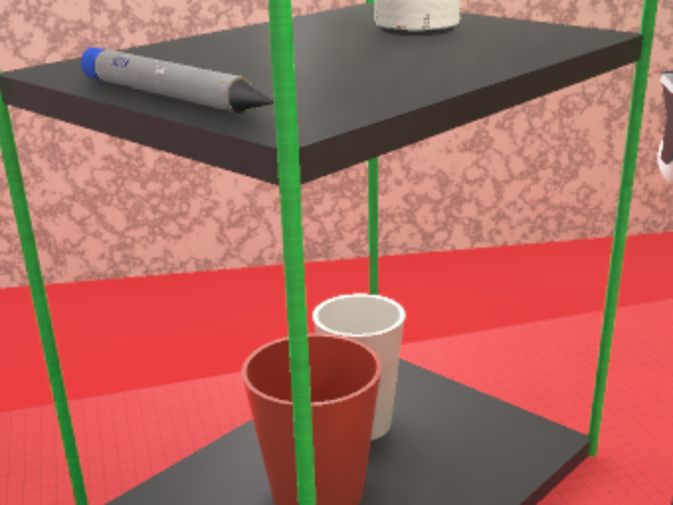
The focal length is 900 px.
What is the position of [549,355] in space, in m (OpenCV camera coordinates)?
(0.197, 0.095, 0.820)

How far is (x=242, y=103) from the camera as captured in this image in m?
0.395

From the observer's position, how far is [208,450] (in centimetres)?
67.3

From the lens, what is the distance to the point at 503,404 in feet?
2.356

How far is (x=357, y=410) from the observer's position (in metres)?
0.557

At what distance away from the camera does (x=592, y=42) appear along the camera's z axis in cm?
53.3

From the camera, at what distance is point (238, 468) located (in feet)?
2.135

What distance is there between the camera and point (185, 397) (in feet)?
2.535

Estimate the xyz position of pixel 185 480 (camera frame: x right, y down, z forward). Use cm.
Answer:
(-11.0, 16.5, 64.0)

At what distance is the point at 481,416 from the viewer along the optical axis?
27.68 inches

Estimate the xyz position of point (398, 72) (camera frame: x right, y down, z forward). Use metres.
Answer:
(0.032, -0.092, 0.472)

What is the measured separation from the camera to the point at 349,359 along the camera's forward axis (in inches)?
24.33
